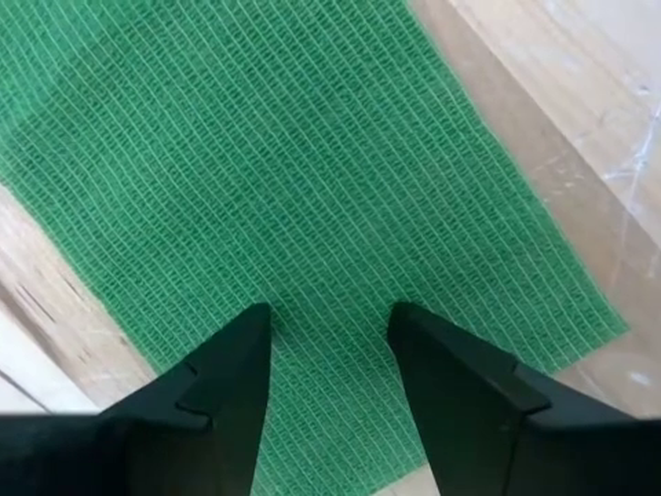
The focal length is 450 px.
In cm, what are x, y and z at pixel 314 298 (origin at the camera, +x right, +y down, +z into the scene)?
(-0.4, 1.1, 10.1)

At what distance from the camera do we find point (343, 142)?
9.4 cm

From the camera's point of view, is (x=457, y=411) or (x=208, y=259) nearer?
(x=457, y=411)

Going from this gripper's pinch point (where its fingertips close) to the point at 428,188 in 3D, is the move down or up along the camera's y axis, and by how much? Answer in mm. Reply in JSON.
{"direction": "up", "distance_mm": 31}

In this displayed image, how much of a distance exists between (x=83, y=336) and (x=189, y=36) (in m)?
0.072

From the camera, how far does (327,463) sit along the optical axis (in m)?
0.110

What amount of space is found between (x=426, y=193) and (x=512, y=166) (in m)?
0.018

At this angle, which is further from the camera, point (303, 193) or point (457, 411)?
point (303, 193)

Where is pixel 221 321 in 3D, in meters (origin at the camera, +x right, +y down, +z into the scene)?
(-0.025, 0.017, 0.102)

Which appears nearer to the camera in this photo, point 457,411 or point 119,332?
point 457,411

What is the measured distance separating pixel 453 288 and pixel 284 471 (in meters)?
0.061

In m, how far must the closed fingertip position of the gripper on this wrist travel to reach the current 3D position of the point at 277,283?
0.020

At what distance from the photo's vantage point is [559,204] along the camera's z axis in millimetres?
96

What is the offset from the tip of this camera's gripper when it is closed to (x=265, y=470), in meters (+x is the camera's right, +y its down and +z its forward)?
(-0.019, 0.037, 0.001)

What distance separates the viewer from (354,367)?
0.104 metres

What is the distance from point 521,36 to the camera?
0.295 ft

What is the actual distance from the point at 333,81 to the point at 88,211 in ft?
0.199

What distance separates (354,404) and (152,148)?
0.243 feet

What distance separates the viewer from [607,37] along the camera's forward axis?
0.090 meters

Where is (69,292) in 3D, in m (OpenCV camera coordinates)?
(-0.061, 0.010, 0.099)

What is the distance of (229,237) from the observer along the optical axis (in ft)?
0.321

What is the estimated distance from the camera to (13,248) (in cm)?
9.7

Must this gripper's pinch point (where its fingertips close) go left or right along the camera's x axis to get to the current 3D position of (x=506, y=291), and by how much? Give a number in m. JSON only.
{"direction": "right", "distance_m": 0.036}

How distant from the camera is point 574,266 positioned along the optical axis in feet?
0.325

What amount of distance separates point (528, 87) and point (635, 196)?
32mm
